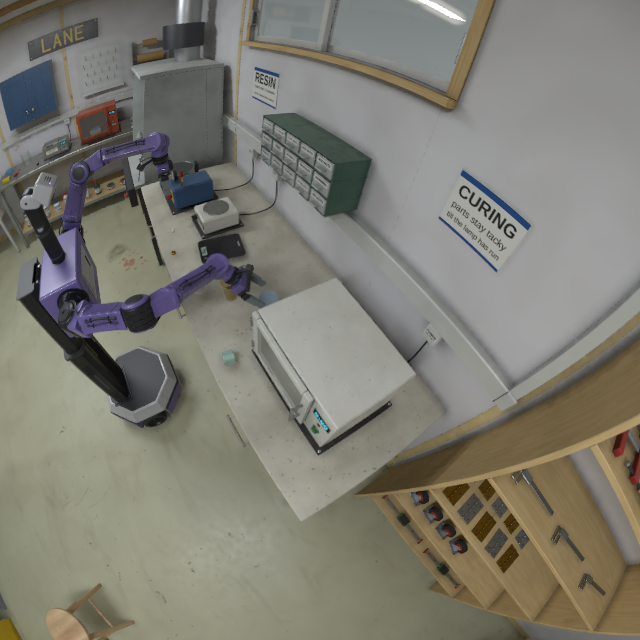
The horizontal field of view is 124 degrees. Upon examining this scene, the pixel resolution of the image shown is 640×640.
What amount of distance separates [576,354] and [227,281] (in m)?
1.084

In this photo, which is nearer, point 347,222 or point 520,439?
point 520,439

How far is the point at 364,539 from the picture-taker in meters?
1.447

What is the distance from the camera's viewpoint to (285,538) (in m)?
1.396

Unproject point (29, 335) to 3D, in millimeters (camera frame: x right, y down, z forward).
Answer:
(-2565, 137, 1714)

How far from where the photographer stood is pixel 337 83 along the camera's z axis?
0.840 m

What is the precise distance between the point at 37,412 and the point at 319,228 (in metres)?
2.398

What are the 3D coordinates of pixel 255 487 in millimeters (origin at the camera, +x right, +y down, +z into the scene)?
(-386, 1002, 1549)

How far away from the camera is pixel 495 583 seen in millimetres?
842

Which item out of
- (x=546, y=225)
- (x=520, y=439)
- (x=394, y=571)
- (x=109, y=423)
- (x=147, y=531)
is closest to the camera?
(x=546, y=225)

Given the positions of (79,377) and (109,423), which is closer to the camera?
(109,423)

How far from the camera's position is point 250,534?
137.6 cm

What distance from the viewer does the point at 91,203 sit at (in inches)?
99.16

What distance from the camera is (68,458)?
1333 millimetres

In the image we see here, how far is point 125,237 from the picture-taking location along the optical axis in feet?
8.214

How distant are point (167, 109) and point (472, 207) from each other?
187.1 cm

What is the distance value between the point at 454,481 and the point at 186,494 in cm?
151.0

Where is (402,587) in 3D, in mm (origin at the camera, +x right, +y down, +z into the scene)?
(516, 1674, 1265)

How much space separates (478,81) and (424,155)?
28.3cm

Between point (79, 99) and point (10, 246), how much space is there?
6.545ft

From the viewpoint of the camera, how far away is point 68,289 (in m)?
0.714

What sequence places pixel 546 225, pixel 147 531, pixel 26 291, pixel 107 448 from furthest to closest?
1. pixel 107 448
2. pixel 147 531
3. pixel 26 291
4. pixel 546 225

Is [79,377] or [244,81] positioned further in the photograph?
[79,377]
